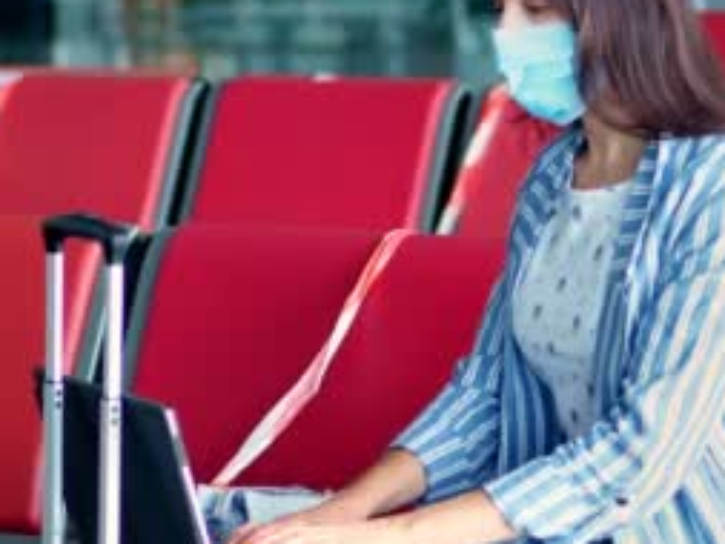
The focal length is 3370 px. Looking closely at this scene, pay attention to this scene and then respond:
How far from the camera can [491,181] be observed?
23.2 feet

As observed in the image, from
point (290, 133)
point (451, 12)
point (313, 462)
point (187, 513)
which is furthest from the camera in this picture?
point (451, 12)

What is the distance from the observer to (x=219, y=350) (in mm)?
4721

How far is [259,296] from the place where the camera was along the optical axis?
4.71 meters

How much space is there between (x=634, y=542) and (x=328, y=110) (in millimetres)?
3464

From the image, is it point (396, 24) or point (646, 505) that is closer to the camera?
point (646, 505)

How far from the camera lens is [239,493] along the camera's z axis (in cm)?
405

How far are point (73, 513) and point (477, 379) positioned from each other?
0.51 m

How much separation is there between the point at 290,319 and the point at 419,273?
8.8 inches

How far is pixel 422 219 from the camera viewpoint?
22.8 feet

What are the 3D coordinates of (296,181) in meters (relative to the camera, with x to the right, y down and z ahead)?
(-0.14, -0.19, 7.04)

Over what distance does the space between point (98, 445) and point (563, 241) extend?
59 centimetres

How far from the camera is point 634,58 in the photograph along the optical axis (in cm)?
371

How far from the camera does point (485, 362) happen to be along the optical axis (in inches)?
159

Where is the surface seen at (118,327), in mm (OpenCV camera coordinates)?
(-261, 60, 3603)

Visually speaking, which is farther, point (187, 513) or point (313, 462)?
point (313, 462)

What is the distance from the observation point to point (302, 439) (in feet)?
15.1

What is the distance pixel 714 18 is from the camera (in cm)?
885

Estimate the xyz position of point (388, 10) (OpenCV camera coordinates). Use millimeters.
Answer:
(176, -1788, 23013)

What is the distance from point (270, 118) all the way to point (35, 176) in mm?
593

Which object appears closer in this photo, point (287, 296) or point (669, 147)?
point (669, 147)

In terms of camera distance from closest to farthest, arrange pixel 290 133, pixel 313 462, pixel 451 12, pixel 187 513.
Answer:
1. pixel 187 513
2. pixel 313 462
3. pixel 290 133
4. pixel 451 12

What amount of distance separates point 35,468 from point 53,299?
3.26ft
